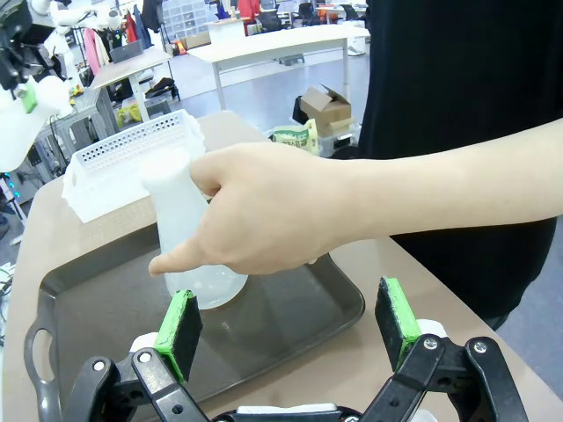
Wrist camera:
(1) distance camera the spot at x=386, y=128
(in centimetres) Digits only.
Solution: 38.7
(2) Please tell me the depth of the dark tray near x=89, y=303 as seen from the camera. (in centimetres) Digits only.
Solution: 37.8
(3) Give me the depth of the spot at x=293, y=98. (in centimetres) Digits only.
Solution: 320.5
(4) The spot at x=486, y=156 and the spot at x=359, y=127: which is further from the camera?
Solution: spot at x=359, y=127
(5) Is the spot at x=10, y=229 located more distant from the camera compared to the spot at x=347, y=395?
Solution: Yes.
(6) Give me the depth of the spot at x=370, y=314. (in centimetres) Digits only.
Solution: 32.9
